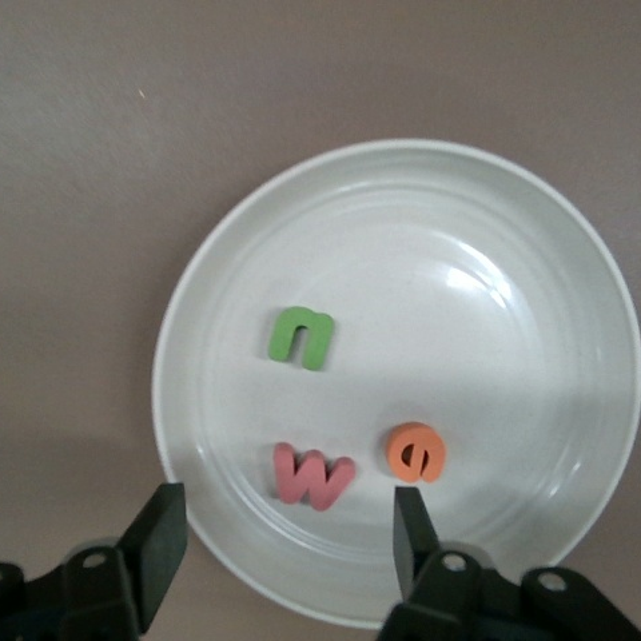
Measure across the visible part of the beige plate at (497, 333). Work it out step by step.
Real size ≈ 19.6 cm
Edge pixels: (161, 458), (627, 292)
Size in the image = √((627 - 161)² + (458 - 292)²) = 495 px
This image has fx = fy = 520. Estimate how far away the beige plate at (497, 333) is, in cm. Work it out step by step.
Depth = focal length · real size / size in the image = 520 · 19.6 / 495 = 20.6 cm
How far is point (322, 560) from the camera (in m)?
0.227
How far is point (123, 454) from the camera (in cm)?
22.3
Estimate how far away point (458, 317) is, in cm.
22.5
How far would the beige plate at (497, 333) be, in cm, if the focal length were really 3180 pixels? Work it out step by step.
Depth = focal length · real size / size in the image = 3180 · 19.6 / 495 = 125.9 cm
